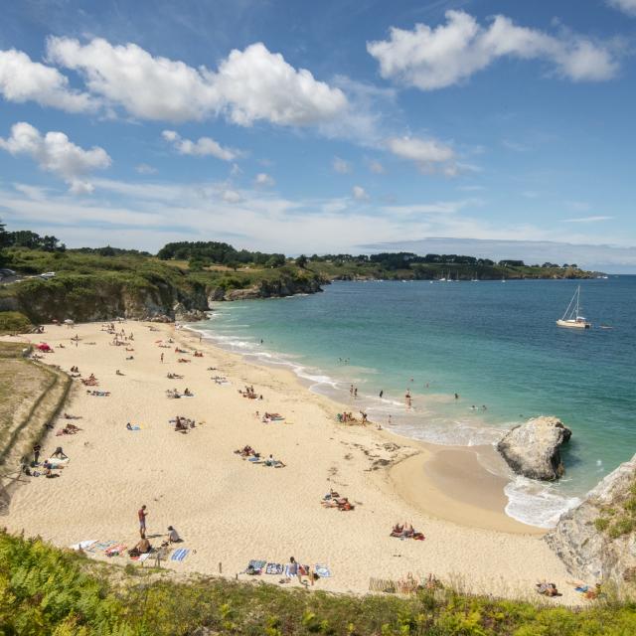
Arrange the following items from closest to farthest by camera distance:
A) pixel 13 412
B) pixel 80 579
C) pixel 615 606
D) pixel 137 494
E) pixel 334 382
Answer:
1. pixel 80 579
2. pixel 615 606
3. pixel 137 494
4. pixel 13 412
5. pixel 334 382

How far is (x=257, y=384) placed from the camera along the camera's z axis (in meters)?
43.3

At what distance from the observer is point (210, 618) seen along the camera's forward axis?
35.1ft

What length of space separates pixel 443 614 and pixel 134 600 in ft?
24.3

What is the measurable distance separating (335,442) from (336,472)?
4.09 metres

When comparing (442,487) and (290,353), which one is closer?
(442,487)

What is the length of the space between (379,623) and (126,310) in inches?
2990

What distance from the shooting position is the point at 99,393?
35.4 m

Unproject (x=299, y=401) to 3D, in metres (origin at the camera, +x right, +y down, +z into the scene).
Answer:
(-1.50, 6.87, 38.12)

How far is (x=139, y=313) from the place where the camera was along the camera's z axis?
261 ft

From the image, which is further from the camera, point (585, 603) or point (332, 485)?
point (332, 485)

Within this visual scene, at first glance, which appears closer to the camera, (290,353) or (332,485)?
(332,485)

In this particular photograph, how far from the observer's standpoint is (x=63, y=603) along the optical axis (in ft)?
30.0

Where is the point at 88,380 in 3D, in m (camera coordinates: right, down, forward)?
(-18.56, 5.03, 37.78)

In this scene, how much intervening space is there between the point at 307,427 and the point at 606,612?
21.7 meters

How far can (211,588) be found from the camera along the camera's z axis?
1293 cm

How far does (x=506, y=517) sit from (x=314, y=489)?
30.5ft

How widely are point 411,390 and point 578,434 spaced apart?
558 inches

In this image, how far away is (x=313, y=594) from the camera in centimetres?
1320

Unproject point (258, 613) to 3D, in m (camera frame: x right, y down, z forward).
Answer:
(-1.46, 7.29, 11.50)

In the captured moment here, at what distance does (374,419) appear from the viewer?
115 feet

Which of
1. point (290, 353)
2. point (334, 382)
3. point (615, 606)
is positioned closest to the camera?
point (615, 606)

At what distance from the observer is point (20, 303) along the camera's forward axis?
6316cm
